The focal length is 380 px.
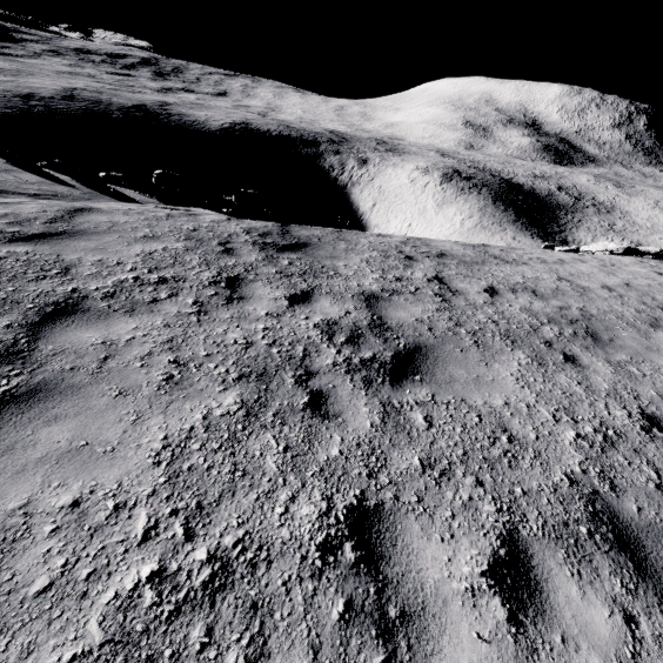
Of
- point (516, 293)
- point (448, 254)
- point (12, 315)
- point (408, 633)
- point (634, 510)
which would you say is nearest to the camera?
point (408, 633)

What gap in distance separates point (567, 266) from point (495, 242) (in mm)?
59214

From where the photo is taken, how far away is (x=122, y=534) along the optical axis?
7.68 feet

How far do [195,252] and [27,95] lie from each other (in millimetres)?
90875

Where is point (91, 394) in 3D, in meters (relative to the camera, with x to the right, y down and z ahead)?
(-2.08, 0.55, 3.27)

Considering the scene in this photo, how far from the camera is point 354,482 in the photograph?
2.99m

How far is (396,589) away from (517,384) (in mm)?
3157

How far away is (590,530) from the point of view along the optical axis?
3016mm

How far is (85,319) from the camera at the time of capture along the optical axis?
13.7 feet

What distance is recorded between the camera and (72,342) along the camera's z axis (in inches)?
150

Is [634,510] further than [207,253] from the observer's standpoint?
No

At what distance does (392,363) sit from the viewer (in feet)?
15.0

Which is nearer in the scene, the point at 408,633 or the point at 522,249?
the point at 408,633

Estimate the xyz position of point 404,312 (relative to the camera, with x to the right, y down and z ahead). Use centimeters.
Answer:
(116, -31, 591)

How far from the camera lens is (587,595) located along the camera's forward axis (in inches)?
101

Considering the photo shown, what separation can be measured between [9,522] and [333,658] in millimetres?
2060

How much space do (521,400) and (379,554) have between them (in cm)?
277

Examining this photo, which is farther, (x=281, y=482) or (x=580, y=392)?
(x=580, y=392)

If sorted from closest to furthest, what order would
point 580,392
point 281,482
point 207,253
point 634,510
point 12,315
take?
1. point 281,482
2. point 634,510
3. point 12,315
4. point 580,392
5. point 207,253

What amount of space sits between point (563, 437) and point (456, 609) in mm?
2411

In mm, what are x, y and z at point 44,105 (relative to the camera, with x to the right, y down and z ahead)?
(-50511, -39826, 66228)

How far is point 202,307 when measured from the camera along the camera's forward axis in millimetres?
4884

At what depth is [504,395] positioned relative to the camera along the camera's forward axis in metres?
4.43
